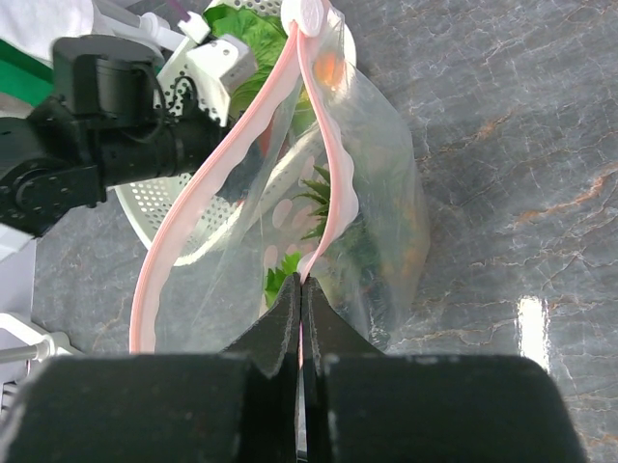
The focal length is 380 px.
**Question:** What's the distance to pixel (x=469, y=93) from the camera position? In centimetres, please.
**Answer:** around 40.5 cm

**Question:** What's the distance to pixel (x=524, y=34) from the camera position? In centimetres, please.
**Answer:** around 38.4 cm

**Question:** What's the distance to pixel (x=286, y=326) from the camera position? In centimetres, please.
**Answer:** around 9.4 cm

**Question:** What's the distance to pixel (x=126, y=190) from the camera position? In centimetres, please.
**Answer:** around 52.6 cm

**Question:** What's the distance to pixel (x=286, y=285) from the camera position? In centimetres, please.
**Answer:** around 13.2 cm

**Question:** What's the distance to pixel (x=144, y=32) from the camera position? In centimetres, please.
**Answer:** around 57.3 cm

